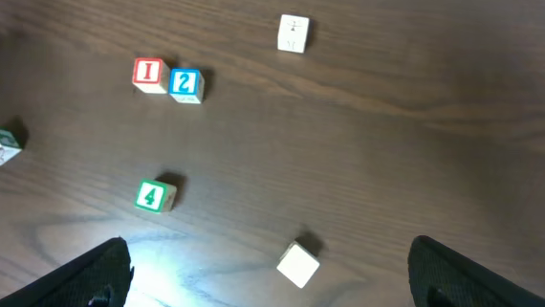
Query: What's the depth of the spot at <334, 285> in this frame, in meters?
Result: around 0.326 m
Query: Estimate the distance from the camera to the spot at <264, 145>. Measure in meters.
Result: around 0.349 m
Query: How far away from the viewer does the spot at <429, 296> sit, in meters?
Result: around 0.083 m
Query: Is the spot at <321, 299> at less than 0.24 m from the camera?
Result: no
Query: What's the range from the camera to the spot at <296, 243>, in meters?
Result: around 0.322 m
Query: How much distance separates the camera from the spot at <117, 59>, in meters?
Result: around 0.367 m
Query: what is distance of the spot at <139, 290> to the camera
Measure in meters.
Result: around 0.327 m
